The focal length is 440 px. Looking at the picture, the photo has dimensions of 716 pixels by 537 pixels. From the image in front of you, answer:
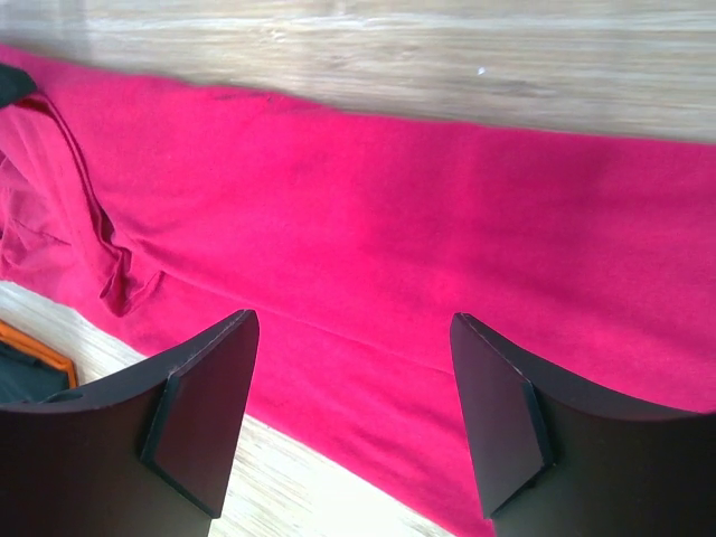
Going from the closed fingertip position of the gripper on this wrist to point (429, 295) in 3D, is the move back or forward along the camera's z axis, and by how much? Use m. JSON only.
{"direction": "forward", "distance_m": 0.048}

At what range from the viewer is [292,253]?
229 mm

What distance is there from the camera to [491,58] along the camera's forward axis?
0.17 m

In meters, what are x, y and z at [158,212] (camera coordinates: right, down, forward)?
(-0.124, -0.035, 0.269)

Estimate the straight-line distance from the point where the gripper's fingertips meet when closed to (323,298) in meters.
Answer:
0.08

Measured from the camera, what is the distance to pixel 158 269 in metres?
0.29

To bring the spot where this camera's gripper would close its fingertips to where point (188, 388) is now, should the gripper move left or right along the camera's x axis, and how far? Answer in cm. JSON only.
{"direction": "left", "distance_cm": 3.3}

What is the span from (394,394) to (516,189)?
4.59 inches

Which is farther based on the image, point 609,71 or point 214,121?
point 214,121

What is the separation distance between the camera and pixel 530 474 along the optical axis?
8.0 cm

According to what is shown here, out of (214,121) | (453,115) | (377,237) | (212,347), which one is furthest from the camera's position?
(214,121)

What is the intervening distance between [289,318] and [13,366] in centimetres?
35.3

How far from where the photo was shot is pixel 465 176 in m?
0.18

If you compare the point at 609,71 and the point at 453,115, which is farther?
the point at 453,115

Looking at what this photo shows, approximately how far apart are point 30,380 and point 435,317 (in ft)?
1.37

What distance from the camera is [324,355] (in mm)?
238

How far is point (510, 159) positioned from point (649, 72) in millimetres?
50

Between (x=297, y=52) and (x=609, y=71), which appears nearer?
(x=609, y=71)

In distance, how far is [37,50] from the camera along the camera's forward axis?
0.32 m

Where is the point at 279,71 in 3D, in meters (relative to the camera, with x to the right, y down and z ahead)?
(-0.040, -0.097, 0.215)

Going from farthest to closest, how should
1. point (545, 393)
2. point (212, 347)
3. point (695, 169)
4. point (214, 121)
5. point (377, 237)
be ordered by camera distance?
point (214, 121), point (377, 237), point (695, 169), point (212, 347), point (545, 393)

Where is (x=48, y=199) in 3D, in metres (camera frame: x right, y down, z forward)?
(-0.227, -0.050, 0.316)

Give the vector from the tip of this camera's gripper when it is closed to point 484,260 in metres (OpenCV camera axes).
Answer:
(0.054, -0.021, 0.031)

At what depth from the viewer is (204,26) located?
9.13 inches

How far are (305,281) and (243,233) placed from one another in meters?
0.05

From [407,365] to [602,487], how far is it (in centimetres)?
15.4

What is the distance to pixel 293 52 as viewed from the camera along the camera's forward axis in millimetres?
208
